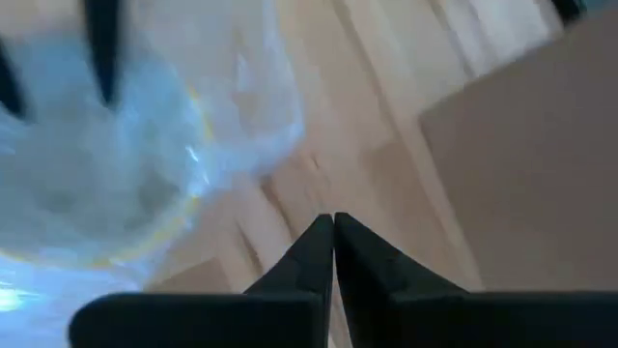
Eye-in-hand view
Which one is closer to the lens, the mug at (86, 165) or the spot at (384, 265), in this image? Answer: spot at (384, 265)
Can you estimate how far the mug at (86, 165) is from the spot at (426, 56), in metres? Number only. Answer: 0.288
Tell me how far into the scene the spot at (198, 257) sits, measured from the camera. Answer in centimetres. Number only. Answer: 20.0
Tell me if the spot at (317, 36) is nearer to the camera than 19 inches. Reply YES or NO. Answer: YES.
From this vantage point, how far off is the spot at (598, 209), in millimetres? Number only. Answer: 191
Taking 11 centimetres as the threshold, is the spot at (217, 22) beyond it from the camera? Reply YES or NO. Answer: YES.
